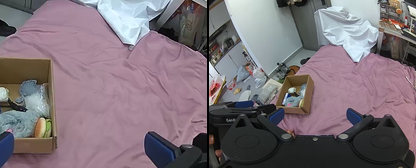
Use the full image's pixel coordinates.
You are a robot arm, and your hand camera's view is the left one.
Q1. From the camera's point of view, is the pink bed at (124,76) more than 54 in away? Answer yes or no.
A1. No

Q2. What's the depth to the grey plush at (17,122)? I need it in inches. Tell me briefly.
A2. Close to 15.0 in.

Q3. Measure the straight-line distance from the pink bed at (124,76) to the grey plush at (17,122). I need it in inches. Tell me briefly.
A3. roughly 14.1 in

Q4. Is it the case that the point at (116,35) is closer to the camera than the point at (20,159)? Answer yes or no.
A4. No

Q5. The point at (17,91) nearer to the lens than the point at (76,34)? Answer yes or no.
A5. Yes

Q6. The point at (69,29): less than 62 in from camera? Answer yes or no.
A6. Yes

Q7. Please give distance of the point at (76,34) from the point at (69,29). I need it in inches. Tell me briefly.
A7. About 1.5 in.

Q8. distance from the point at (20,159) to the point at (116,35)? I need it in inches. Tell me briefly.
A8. Around 21.6 in, point to point.

